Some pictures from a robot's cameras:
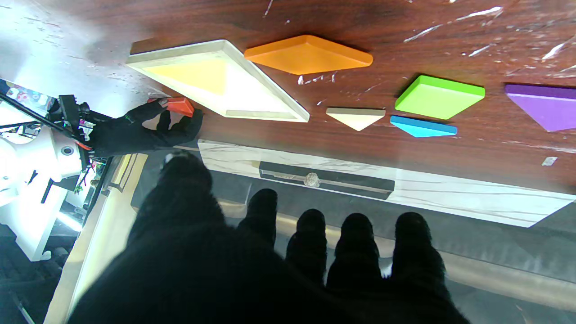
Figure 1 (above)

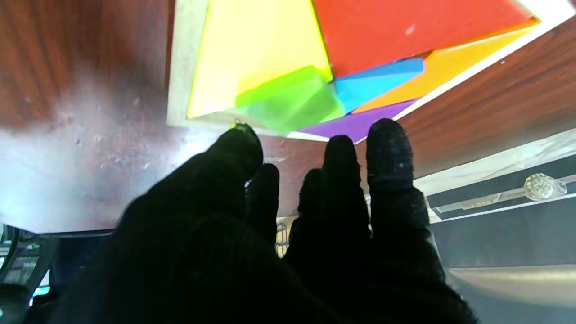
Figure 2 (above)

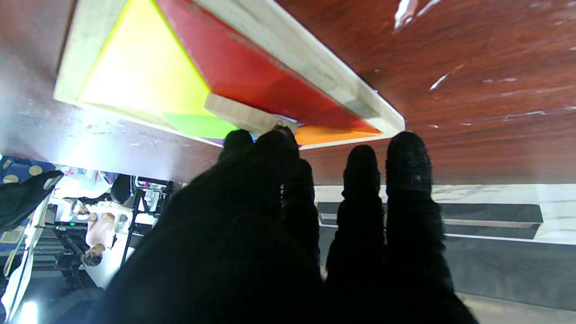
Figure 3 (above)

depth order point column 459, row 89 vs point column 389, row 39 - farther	Point column 459, row 89
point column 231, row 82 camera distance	109 mm
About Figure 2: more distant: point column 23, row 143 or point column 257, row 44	Point column 23, row 143
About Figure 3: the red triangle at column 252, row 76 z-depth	104 mm
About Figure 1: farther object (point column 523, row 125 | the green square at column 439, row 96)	Point column 523, row 125
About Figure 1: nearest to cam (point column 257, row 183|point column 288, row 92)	Point column 288, row 92
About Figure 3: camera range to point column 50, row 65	122 mm
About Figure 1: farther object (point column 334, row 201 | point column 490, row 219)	Point column 334, row 201
